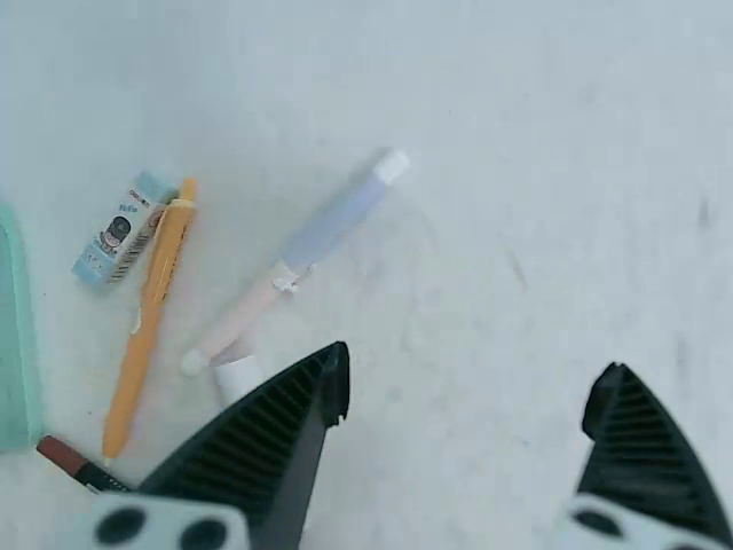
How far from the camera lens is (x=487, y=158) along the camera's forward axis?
8.74 inches

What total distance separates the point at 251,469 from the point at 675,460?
0.073 meters

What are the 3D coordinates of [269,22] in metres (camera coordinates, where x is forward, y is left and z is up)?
(0.232, 0.048, 0.113)

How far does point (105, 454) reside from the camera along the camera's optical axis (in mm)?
246

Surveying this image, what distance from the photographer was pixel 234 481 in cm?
8.5

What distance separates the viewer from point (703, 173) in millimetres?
210

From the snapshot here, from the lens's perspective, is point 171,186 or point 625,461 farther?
point 171,186

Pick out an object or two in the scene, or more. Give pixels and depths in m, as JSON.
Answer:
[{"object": "eraser", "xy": [118, 227], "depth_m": 0.232}]

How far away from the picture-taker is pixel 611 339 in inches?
8.62

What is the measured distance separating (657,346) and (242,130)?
205mm

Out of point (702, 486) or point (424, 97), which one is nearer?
point (702, 486)

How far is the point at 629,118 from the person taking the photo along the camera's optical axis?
213mm

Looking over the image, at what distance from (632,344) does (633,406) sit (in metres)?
0.125

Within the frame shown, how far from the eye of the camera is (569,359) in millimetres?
221

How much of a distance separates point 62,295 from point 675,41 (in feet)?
0.972

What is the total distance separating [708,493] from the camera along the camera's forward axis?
0.267ft

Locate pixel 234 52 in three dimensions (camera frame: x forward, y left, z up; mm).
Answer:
(235, 65, 101)
